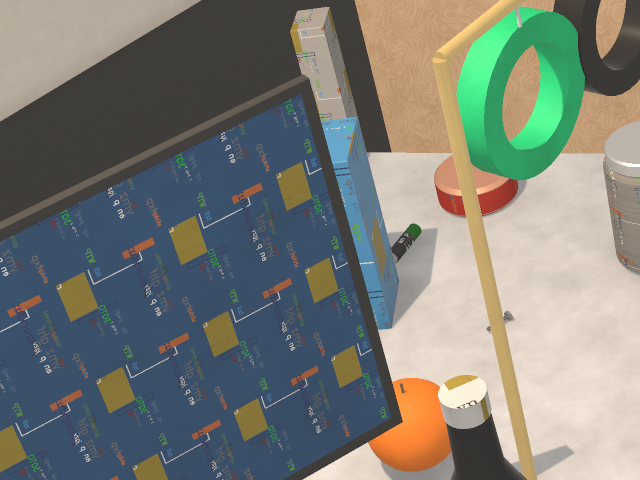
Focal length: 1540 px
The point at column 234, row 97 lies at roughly 3.88 metres from the camera.
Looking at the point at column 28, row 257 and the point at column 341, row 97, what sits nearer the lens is the point at column 28, row 257.
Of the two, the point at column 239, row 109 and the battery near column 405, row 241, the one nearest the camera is the point at column 239, row 109.
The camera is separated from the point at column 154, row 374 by 1.10 metres.
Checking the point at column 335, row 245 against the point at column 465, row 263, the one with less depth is the point at column 335, row 245.
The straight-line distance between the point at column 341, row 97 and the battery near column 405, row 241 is 0.19 metres.
